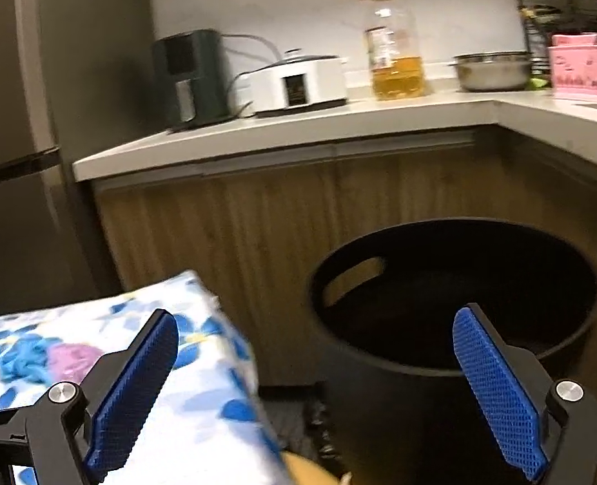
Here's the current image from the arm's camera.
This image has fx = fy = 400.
Taking depth into account, the spot at pixel [160, 473] and the spot at pixel [300, 286] are 69.2 centimeters apart.
Of the spot at pixel [393, 321] and the spot at pixel [300, 286], the one sitting further away is the spot at pixel [300, 286].
From the look of it, the spot at pixel [285, 235] is 86.3 centimeters from the camera.
Depth-wise, of the spot at pixel [548, 275] and the spot at pixel [160, 473], the nearer is the spot at pixel [160, 473].
The spot at pixel [461, 8] is at a depth of 105.8 centimeters.
The depth of the spot at pixel [257, 248] is 88.6 centimeters.
